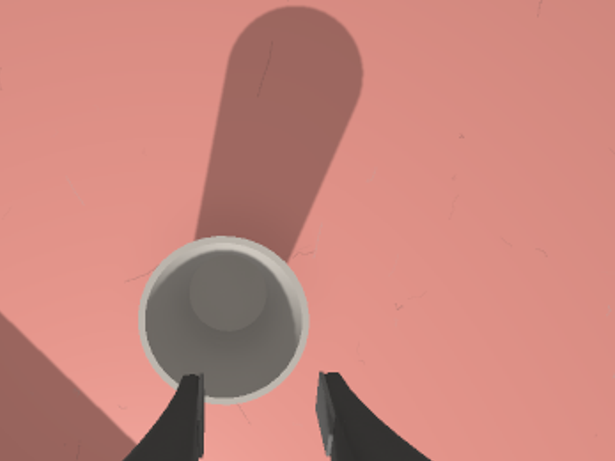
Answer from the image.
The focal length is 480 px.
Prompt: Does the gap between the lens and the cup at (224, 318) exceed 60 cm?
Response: No.

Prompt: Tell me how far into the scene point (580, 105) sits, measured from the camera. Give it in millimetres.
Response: Around 311 mm.

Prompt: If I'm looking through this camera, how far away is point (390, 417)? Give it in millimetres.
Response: Around 301 mm.

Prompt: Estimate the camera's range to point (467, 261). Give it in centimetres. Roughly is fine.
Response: Around 30 cm.

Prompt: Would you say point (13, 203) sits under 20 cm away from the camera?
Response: No.

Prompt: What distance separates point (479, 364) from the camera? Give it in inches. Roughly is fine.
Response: Around 12 in.

